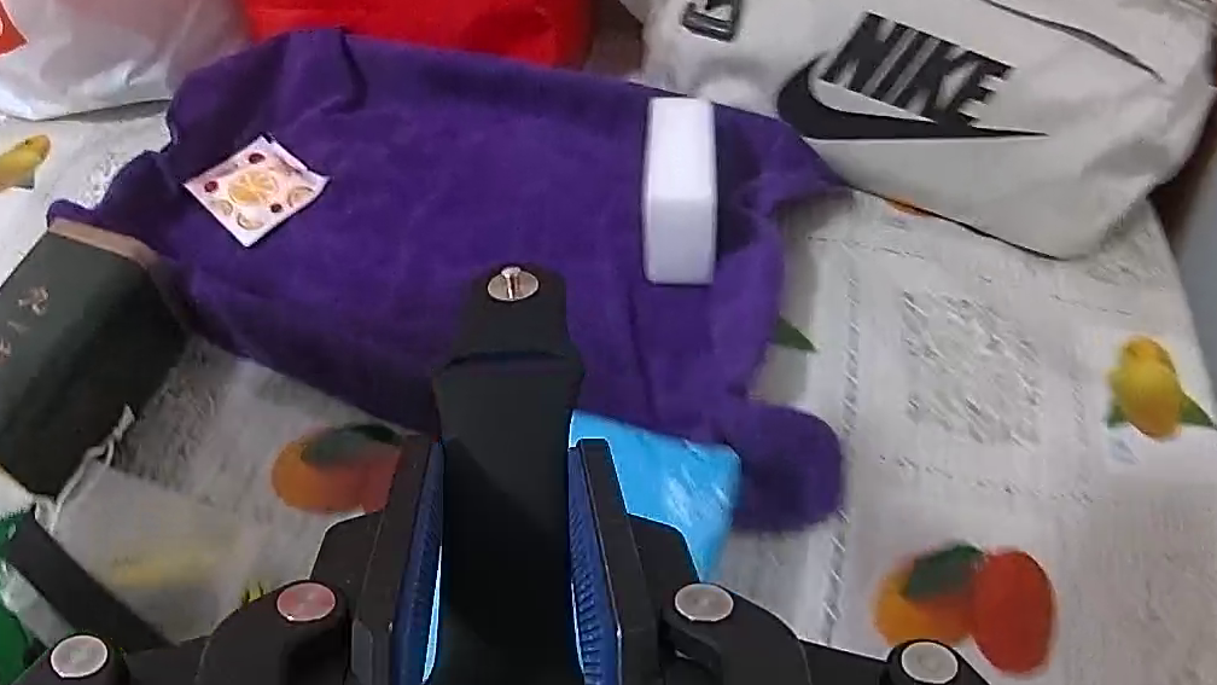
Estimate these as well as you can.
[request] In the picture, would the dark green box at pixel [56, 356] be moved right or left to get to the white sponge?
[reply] Right
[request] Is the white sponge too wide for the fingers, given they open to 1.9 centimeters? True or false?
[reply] True
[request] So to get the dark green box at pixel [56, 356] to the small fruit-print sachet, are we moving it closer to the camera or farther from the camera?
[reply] Farther
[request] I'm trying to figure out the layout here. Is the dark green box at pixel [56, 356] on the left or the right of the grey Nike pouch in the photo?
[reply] Left
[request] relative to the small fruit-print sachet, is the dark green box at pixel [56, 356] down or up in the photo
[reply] Down
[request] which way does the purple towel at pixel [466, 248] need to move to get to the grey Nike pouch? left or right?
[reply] Right
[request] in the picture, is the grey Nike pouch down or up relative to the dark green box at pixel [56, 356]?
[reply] Up
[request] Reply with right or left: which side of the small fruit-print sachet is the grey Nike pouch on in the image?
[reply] Right
